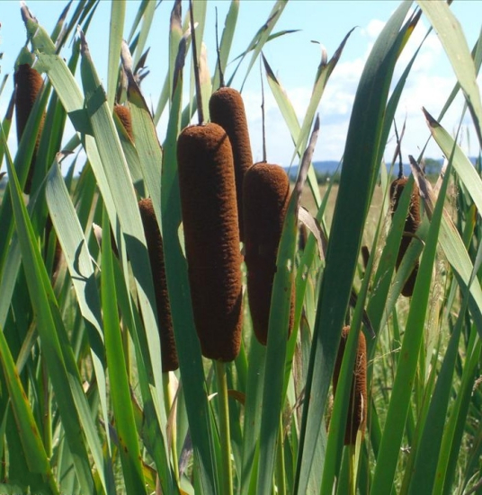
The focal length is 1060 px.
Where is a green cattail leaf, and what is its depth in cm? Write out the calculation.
Position in the image: (345, 233)
Edge pixels: (295, 491), (399, 6)
Size in pixels = √((399 − 295)² + (491 − 6)²) = 496 px
Real size ≈ 25.8 cm
Depth = focal length × real size / size in pixels = 1060 × 25.8 / 496 = 55.1 cm
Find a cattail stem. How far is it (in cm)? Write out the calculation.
Position in the image: (174, 423)
Edge pixels: (165, 372), (178, 482)
Size in pixels = √((178 − 165)² + (482 − 372)²) = 111 px
Real size ≈ 7.6 cm
Depth = focal length × real size / size in pixels = 1060 × 7.6 / 111 = 72.6 cm
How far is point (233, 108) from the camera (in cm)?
65.3
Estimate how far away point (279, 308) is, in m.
0.586
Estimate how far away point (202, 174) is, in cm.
56.7
